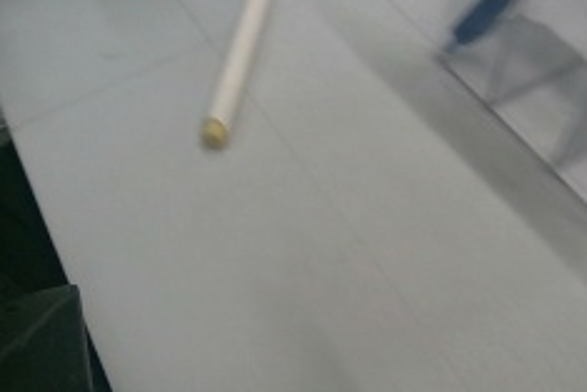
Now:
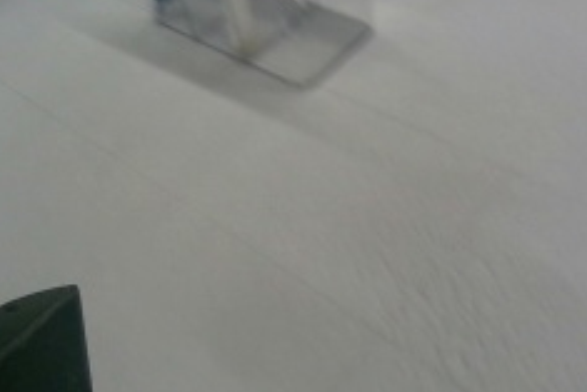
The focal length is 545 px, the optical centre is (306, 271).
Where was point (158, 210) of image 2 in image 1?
[403, 346]
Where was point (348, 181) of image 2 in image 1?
out of view
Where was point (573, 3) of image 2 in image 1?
out of view
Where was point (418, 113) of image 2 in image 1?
out of view
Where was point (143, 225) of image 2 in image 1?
[381, 360]
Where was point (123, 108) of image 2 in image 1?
[379, 172]
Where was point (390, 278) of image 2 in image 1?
out of view
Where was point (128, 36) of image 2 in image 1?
[399, 66]
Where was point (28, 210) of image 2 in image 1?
[242, 275]
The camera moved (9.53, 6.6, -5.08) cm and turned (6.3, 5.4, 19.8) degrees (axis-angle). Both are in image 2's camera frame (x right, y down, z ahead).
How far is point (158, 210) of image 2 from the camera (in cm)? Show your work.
Same point in image 1: (403, 346)
Lens distortion: small
Without the rotation = (403, 346) rotated by (-6.3, -5.4, -19.8) degrees = (383, 377)
Disparity in x = 383 - 158 = 225 px
Pixels from centre = 383 - 306 = 77 px
Depth = (focal length * move right - pixels from centre * move ahead) / disparity = (545 * 9.53 - 77 * (-5.08)) / 225 = (5193.85 - (-391.16)) / 225 = 5585.01 / 225 = 24.8 cm
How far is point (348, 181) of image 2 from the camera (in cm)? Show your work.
Same point in image 1: out of view, so can't triangulate
Depth ≈ 23.9 cm
